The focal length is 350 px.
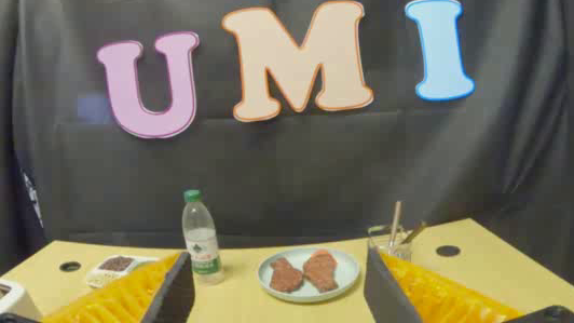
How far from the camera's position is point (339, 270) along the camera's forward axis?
74.1 cm

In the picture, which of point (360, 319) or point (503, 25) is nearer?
point (360, 319)

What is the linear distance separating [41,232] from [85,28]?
78.6cm

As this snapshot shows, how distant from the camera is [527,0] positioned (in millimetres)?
773

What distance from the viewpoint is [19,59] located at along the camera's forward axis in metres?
0.874

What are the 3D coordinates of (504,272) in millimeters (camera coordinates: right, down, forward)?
(477, 300, 646)

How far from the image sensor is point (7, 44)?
83.0 cm

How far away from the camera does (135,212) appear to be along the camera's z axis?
1.010m

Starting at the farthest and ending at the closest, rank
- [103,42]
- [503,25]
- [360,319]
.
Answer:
[103,42] > [503,25] > [360,319]

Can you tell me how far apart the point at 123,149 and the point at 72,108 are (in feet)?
0.758

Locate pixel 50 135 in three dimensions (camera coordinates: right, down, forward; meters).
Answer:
(-0.752, -0.070, 0.943)

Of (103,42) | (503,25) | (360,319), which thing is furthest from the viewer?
(103,42)

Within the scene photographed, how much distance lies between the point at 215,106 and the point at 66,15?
0.621m

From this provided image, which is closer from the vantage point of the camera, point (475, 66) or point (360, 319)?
point (360, 319)

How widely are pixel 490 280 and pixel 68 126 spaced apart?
4.036 feet

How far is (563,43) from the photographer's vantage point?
0.801 metres

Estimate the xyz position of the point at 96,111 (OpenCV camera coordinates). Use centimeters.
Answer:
(-57.9, -15.8, 95.6)

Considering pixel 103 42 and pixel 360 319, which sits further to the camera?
pixel 103 42

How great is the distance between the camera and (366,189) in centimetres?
99.0

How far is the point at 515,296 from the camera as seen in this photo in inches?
21.46

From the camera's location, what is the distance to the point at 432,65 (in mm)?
901

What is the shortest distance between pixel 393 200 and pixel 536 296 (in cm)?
53.9

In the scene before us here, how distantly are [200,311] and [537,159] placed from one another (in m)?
1.046
